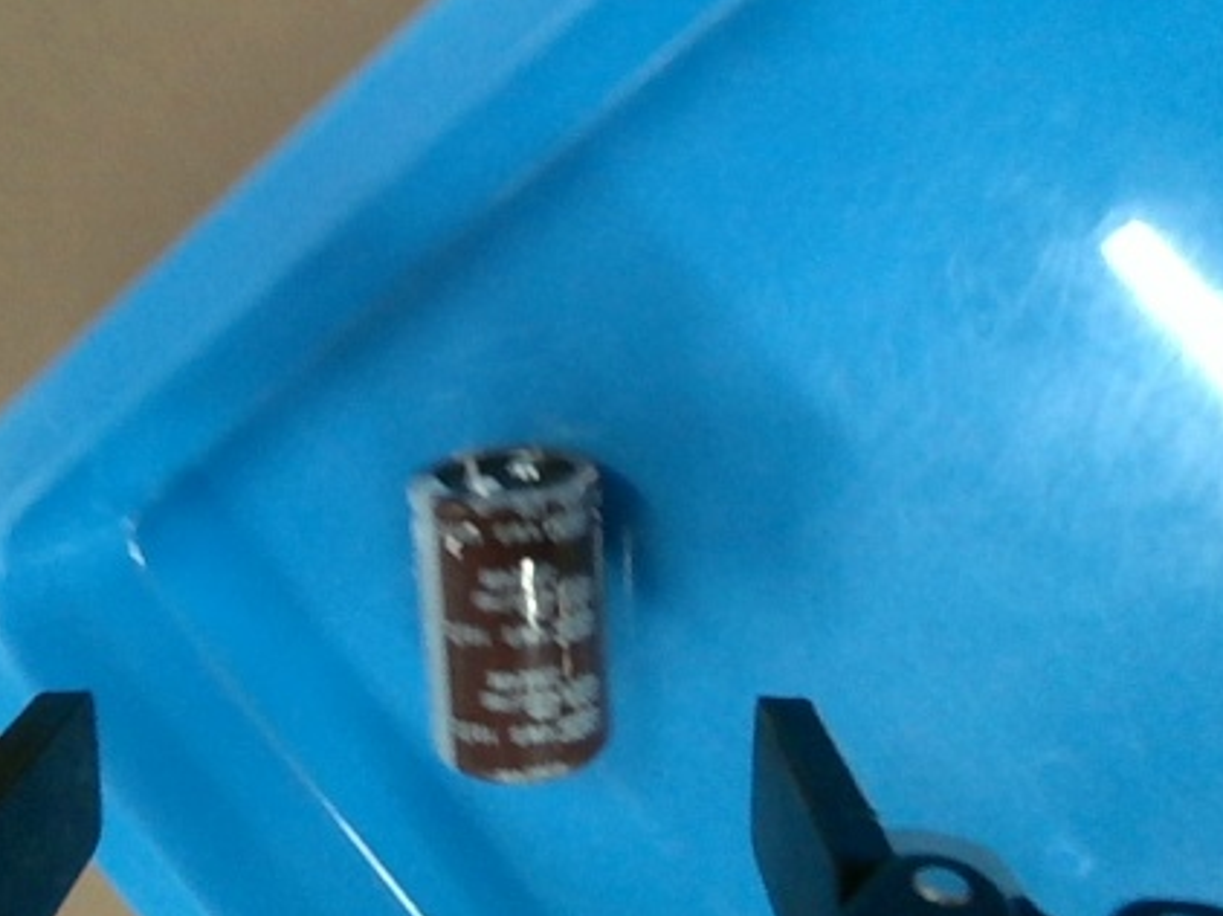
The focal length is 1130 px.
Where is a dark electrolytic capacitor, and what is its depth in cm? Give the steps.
Position in the image: (508, 523)
Endpoints: (501, 449), (533, 778)
Apparent size = sqrt((533 - 501)^2 + (778 - 449)^2) = 331 px
Actual size: about 5.1 cm
Distance = focal length * actual size / apparent size = 1130 * 5.1 / 331 = 17.4 cm
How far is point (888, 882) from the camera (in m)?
0.106
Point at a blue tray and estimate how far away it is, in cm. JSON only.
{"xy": [902, 163], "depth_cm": 16.6}
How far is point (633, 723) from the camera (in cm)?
19.6
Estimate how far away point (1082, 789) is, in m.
0.179
